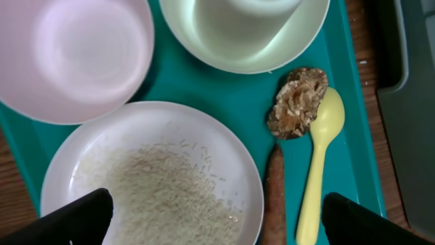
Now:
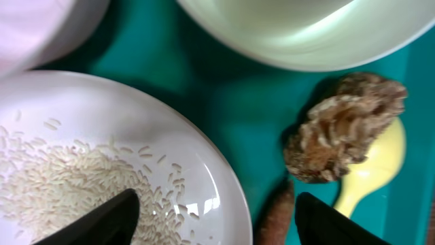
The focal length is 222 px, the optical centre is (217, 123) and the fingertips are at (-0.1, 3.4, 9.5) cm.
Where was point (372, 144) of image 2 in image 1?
[320, 107]
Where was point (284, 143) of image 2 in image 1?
[266, 118]
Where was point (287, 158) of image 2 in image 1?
[270, 127]
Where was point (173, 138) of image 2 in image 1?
[200, 130]
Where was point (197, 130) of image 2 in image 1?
[215, 121]
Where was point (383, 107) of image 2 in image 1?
[318, 84]
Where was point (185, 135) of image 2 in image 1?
[207, 126]
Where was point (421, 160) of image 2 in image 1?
[354, 110]
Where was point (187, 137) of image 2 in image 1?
[208, 127]
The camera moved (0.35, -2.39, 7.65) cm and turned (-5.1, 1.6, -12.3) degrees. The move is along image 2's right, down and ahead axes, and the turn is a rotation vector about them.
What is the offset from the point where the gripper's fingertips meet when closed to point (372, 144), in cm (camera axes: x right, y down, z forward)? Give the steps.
Match in image 1: (320, 107)
Lens distortion: small
Without the rotation = (320, 107) rotated by (5.1, -1.6, 12.3) degrees = (316, 109)
Shift in x = 316 - 372 = -56 px
Pixels from centre = 316 - 217 = 99 px
Depth = (focal length * move right - pixels from centre * move ahead) / shift = (222 * 0.35 - 99 * 7.65) / (-56) = (77.7 - 757.35) / (-56) = -679.65 / (-56) = 12.1 cm
Right of the camera: about 8.6 cm
Down from the camera: about 1.2 cm
From the fingertips = (right, down, depth) - fingertips = (8.6, 1.2, 12.1) - (-0.1, 3.4, 9.5) = (8.7, -2.2, 2.6) cm
Between the fingers? no
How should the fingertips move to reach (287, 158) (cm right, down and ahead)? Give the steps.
Match in image 1: (270, 127)
Lens distortion: small
Without the rotation = (270, 127) rotated by (5.1, -1.6, 12.3) degrees = (264, 118)
Shift in y = 118 - 158 = -40 px
Pixels from centre = 118 - 123 = -5 px
Depth = (focal length * move down - pixels from centre * move ahead) / shift = (222 * (-2.39) - (-5) * 7.65) / (-40) = (-530.58 - (-38.25)) / (-40) = -492.33 / (-40) = 12.3 cm
Right of the camera = (x - centre x) * depth / focal length = (287 - 217) * 12.3 / 222 = 3.9 cm
Down from the camera = (y - centre y) * depth / focal length = (158 - 123) * 12.3 / 222 = 1.9 cm
From the fingertips = (right, down, depth) - fingertips = (3.9, 1.9, 12.3) - (-0.1, 3.4, 9.5) = (4.0, -1.5, 2.8) cm
Between the fingers? no
